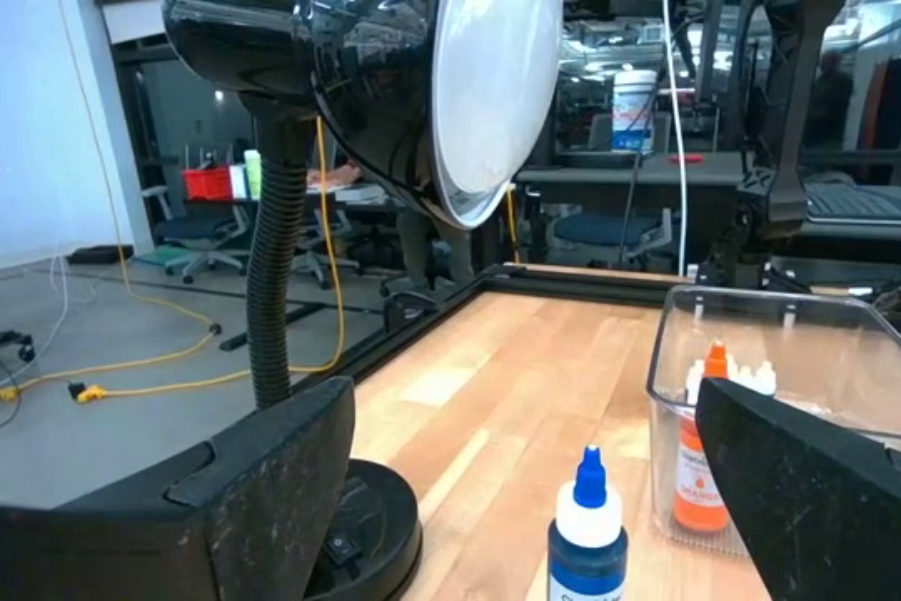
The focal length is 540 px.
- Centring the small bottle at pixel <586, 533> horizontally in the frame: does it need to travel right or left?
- Left.
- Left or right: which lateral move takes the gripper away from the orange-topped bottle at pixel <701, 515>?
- Left.
